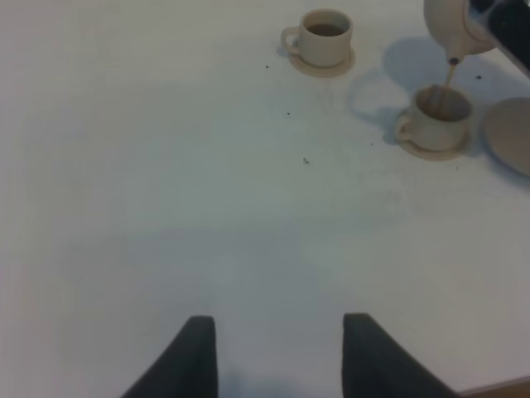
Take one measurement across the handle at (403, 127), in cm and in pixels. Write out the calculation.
Actual span ≈ 2.5 cm
Endpoints: (403, 114), (403, 141)
Apparent span = 141 − 114 = 27 px
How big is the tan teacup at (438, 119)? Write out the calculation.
Actual span ≈ 5.8 cm
Endpoints: (403, 112), (469, 126)
Apparent span = √((469 − 403)² + (126 − 112)²) = 67 px
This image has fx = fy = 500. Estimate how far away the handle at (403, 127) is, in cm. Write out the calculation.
Distance = focal length × actual span ÷ apparent span = 500 × 2.5 ÷ 27 = 46.3 cm
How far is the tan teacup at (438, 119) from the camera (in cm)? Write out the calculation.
Distance = focal length × actual span ÷ apparent span = 500 × 5.8 ÷ 67 = 43.3 cm
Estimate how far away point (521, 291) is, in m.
0.381
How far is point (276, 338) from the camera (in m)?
0.353
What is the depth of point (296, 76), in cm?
55.2
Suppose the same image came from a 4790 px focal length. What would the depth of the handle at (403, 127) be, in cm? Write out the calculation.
Distance = focal length × actual span ÷ apparent span = 4790 × 2.5 ÷ 27 = 443.5 cm
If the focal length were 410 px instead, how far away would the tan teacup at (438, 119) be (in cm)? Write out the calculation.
Distance = focal length × actual span ÷ apparent span = 410 × 5.8 ÷ 67 = 35.5 cm
